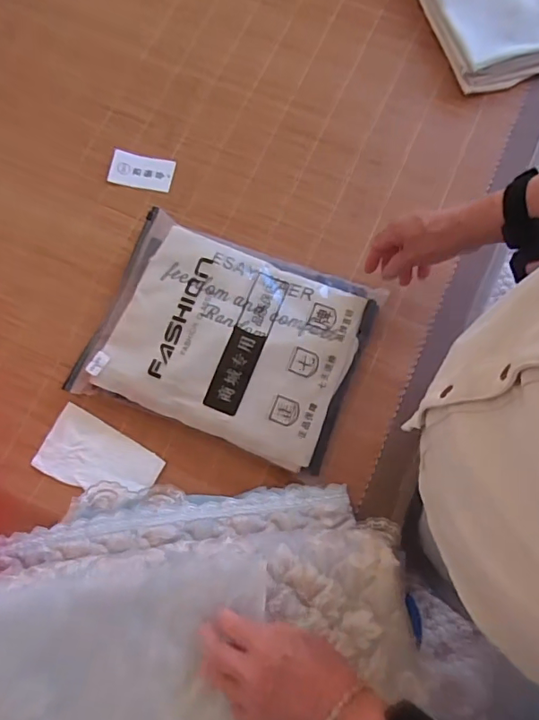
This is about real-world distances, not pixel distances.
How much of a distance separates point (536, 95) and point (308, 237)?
42.7cm

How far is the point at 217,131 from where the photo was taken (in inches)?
30.77

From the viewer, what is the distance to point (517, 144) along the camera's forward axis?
770 millimetres

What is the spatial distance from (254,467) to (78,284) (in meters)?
0.35

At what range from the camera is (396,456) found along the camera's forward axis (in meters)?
0.65

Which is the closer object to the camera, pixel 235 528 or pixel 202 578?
pixel 202 578

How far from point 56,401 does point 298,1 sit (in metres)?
0.74

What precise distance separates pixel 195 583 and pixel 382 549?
0.624 feet

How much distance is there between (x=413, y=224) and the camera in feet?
1.83

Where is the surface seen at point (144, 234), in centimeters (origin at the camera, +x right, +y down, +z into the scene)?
(-17.4, -17.5, 72.4)

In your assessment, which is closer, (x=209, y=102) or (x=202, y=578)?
(x=202, y=578)

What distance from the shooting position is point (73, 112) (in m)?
0.80

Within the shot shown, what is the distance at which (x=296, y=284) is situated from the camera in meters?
0.67

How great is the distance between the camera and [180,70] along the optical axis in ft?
2.72

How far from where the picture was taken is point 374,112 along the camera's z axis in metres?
0.78

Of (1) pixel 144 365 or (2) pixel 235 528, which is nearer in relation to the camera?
(2) pixel 235 528

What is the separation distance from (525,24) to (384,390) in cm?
61.1

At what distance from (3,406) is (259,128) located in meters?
0.54

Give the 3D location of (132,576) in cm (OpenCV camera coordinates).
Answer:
(-13.4, 21.3, 50.5)

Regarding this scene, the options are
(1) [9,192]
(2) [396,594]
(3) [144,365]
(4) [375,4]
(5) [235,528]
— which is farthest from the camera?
(4) [375,4]

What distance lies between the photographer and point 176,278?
2.205ft

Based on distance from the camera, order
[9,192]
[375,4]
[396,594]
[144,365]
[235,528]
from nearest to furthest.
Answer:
[396,594]
[235,528]
[144,365]
[9,192]
[375,4]

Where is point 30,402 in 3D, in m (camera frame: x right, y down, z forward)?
(-0.314, 0.056, 0.676)
